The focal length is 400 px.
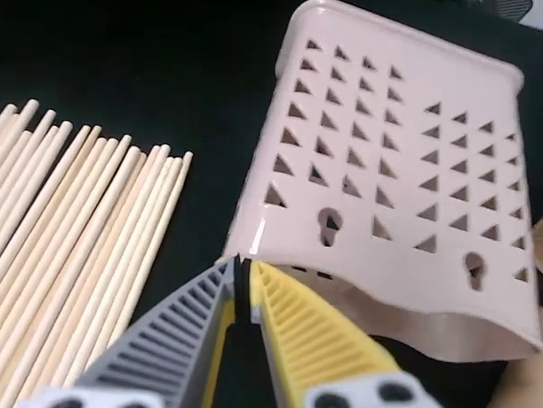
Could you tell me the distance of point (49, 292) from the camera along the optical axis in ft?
0.63

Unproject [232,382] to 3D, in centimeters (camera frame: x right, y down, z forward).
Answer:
(-1.9, 8.8, 19.9)

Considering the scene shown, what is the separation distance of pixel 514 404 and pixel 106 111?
27.3 centimetres

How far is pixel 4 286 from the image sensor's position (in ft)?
0.62

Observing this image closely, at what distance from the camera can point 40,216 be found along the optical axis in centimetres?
20.5

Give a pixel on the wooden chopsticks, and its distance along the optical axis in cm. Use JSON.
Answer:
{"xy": [68, 232], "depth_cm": 20.5}

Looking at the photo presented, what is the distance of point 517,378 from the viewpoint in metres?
0.21

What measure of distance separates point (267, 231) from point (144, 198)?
10.1 centimetres

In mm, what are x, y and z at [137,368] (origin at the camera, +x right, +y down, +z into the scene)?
(-27, 33, 82)

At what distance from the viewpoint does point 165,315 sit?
9.9 centimetres

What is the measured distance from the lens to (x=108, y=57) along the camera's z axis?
10.16 inches

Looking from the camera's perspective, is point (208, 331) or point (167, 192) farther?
point (167, 192)

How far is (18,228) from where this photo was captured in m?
0.20

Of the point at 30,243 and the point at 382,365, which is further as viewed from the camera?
the point at 30,243

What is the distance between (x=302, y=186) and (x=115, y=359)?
95 mm

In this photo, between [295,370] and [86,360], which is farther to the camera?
[86,360]

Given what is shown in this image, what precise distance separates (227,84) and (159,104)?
0.05 metres

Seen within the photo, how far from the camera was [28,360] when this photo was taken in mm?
181

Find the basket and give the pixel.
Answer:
(388,162)
